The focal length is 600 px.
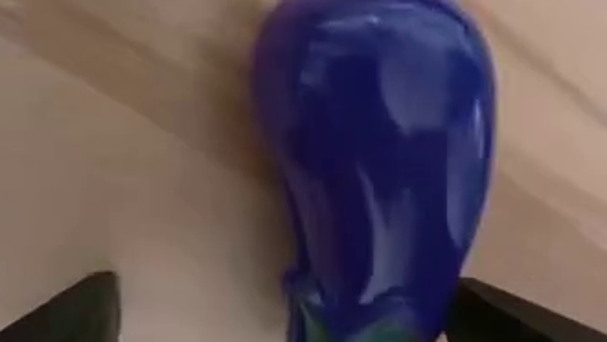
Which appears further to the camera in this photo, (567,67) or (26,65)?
(567,67)

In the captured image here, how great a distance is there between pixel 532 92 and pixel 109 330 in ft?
0.325

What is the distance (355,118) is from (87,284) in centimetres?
5.1

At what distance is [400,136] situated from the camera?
0.313ft

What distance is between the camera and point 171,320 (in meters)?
0.114

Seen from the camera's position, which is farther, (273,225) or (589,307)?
(589,307)

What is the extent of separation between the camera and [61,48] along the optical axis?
0.096m

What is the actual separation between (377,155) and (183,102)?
0.036m

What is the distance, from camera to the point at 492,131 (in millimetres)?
107

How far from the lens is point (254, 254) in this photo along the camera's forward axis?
11.8 centimetres

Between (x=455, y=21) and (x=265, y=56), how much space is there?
0.100 ft

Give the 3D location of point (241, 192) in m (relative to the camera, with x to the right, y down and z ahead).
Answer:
(-0.012, 0.004, 0.114)

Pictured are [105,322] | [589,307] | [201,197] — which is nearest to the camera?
[105,322]

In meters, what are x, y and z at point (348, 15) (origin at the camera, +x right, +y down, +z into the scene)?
(0.006, -0.023, 0.094)

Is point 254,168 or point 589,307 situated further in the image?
point 589,307

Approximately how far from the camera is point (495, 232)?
0.140 meters

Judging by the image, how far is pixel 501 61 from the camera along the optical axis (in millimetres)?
130

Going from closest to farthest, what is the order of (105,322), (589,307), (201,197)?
(105,322) < (201,197) < (589,307)

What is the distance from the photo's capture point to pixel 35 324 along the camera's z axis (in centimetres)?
7.7

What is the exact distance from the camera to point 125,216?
10.6 cm

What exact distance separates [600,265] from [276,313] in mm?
84

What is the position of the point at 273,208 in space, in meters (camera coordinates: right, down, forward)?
(-0.006, 0.007, 0.117)
